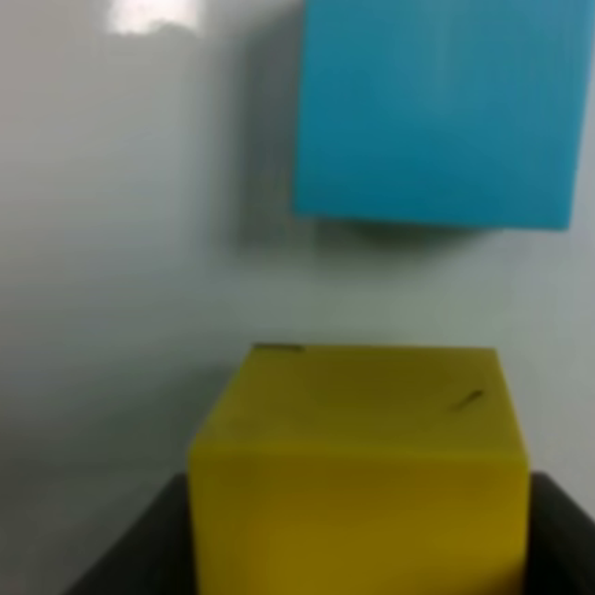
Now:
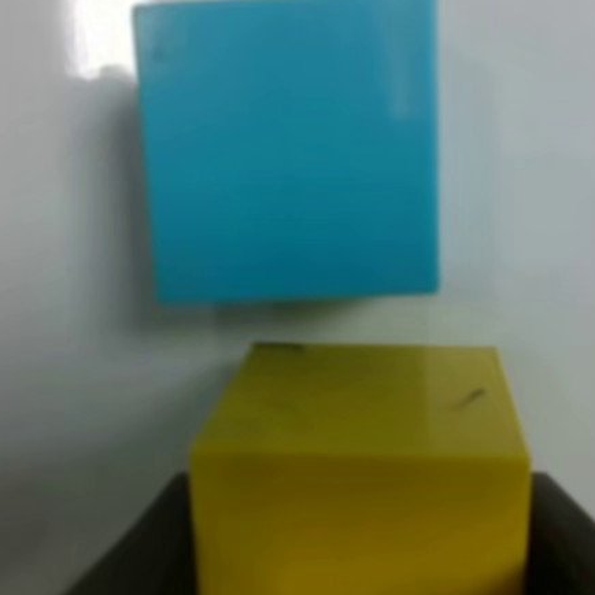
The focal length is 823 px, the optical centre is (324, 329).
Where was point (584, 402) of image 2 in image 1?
out of view
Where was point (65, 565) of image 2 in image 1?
[136, 472]
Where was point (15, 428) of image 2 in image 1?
[104, 335]
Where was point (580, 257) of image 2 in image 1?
out of view
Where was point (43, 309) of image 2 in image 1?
[144, 221]
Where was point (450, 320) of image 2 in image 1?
[537, 273]
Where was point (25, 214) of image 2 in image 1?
[137, 126]
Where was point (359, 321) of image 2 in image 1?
[449, 265]
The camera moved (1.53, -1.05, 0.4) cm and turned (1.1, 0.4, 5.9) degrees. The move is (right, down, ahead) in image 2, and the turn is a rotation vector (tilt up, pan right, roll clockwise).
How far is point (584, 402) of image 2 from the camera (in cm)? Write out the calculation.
Same point in image 1: out of view, so can't triangulate
Estimated depth ~ 16.4 cm
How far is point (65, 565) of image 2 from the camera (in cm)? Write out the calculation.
Same point in image 1: (136, 472)
Lens distortion: small
With the camera's turn undone = (136, 472) rotated by (-1.1, -0.4, -5.9) degrees = (146, 508)
Shift in x = 146 - 65 = 81 px
Pixels from centre = 146 - 324 = -178 px
Depth = (focal length * move right - pixels from centre * move ahead) / shift = (823 * 1.53 - (-178) * 0.4) / 81 = (1259.19 - (-71.2)) / 81 = 1330.39 / 81 = 16.4 cm
